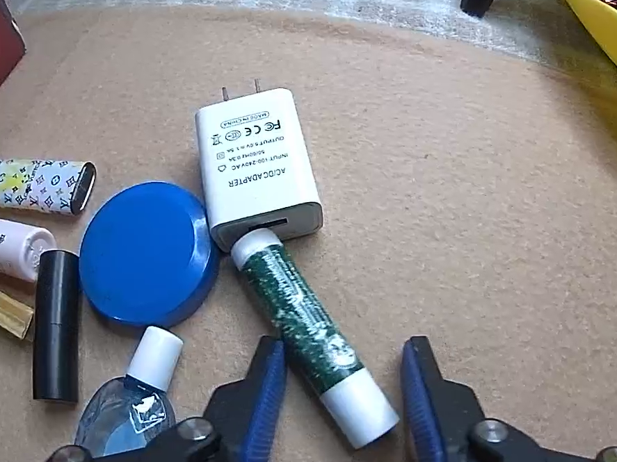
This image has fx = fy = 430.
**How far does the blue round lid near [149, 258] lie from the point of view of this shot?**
12.3 cm.

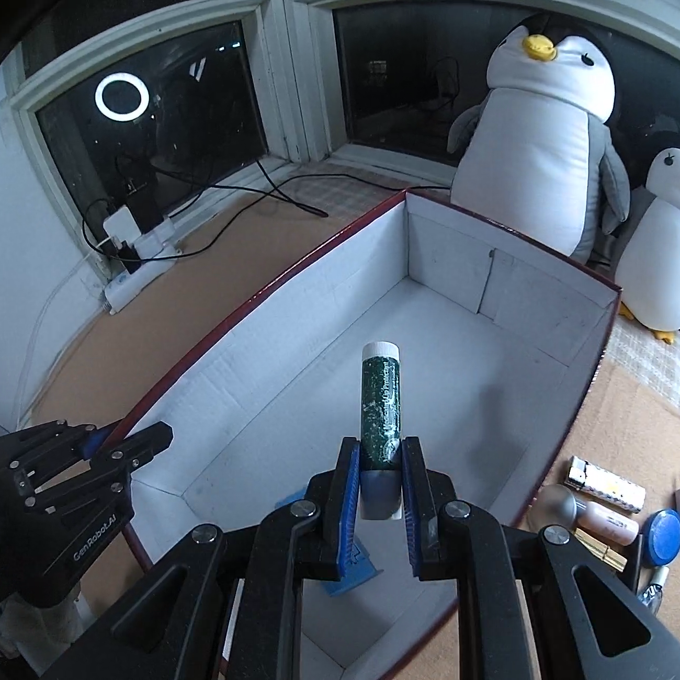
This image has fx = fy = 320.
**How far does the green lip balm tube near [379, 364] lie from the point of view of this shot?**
12.7 cm.

